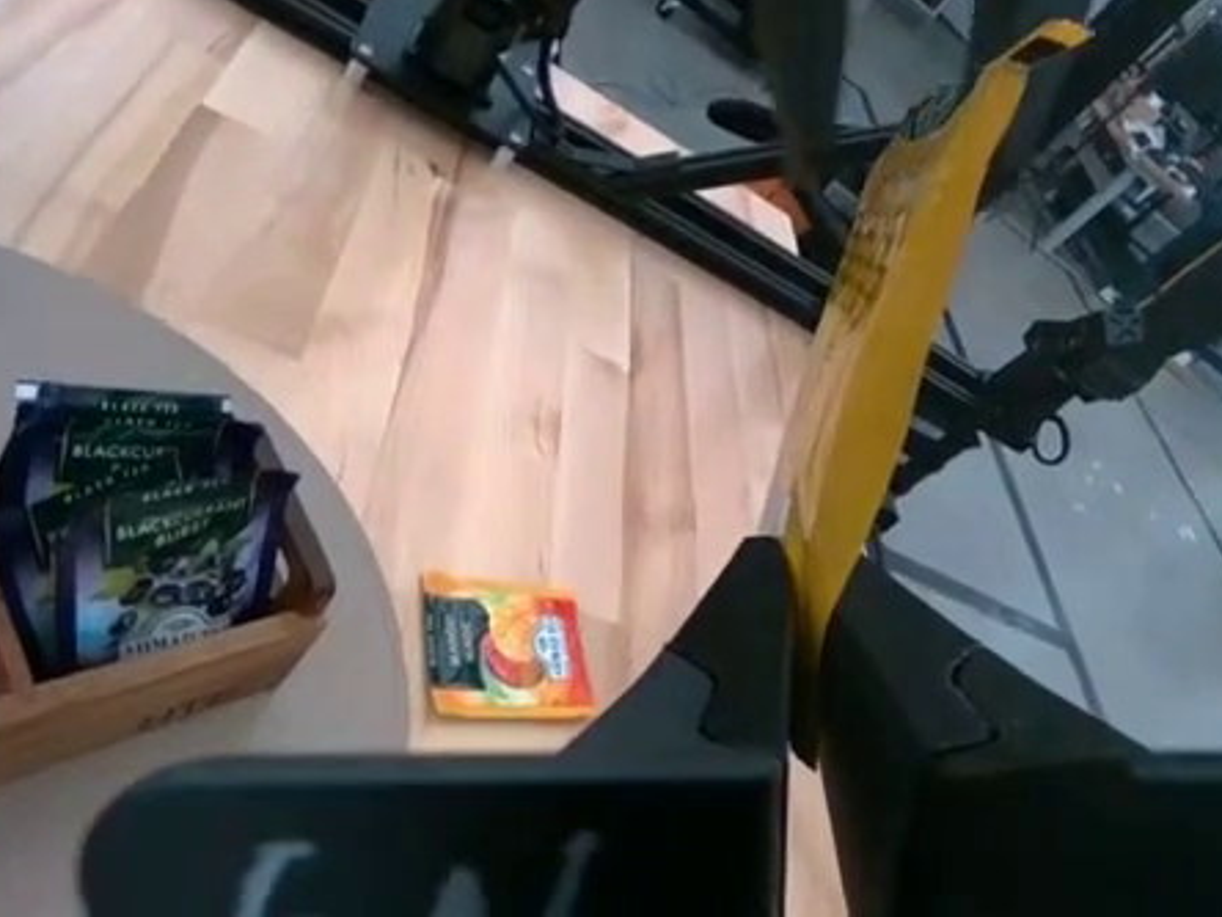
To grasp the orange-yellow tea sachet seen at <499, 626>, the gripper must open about 3 in.
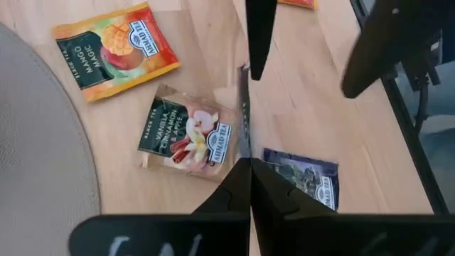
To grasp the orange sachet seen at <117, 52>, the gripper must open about 3 in.
